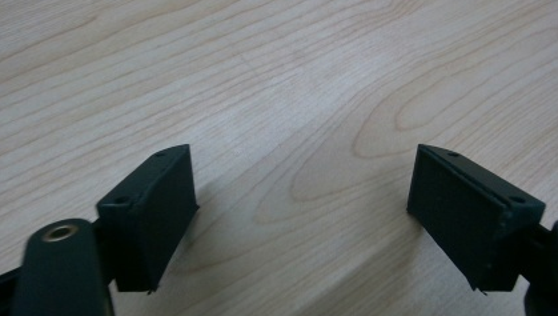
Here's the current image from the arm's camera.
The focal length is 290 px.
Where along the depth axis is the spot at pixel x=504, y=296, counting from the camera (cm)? about 9.1cm
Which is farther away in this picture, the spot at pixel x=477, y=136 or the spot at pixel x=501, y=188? the spot at pixel x=477, y=136
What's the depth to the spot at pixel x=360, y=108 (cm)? about 12.1cm
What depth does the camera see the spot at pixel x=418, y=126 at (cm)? about 11.7cm
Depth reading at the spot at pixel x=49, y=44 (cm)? about 13.6cm
